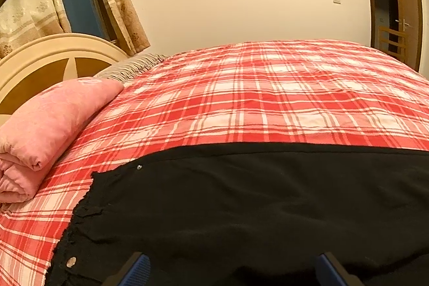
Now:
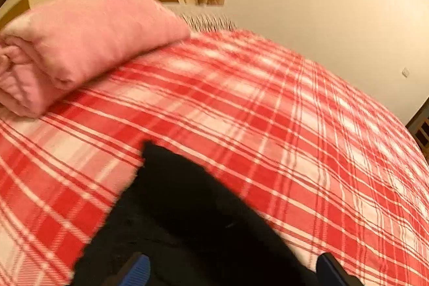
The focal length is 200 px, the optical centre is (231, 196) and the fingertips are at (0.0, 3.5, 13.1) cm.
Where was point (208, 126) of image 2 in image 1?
[132, 139]
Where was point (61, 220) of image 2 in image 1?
[51, 240]
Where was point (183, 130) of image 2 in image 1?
[114, 152]
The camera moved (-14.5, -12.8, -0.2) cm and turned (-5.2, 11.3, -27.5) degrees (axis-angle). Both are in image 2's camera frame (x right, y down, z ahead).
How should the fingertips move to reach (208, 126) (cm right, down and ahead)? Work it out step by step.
Same point in image 1: (132, 139)
Lens distortion: too large to triangulate
Depth by eye ≈ 30.7 cm
Right of the camera ≈ -3.7 cm
Down from the camera ≈ -11.4 cm
Offset = (right, down, depth) − fingertips = (-3.7, -11.4, 30.7) − (0.0, 3.5, 13.1) = (-3.7, -14.9, 17.6) cm
Would the fingertips close on that exact spot? no
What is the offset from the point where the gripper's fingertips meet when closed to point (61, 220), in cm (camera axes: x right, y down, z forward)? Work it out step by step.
Same point in image 1: (51, 240)
Lens distortion: too large to triangulate
Depth by eye ≈ 16.3 cm
Right of the camera ≈ -19.1 cm
Down from the camera ≈ 2.6 cm
Offset = (right, down, depth) − fingertips = (-19.1, 2.6, 16.3) − (0.0, 3.5, 13.1) = (-19.1, -0.9, 3.2) cm
Would the fingertips close on that exact spot? no
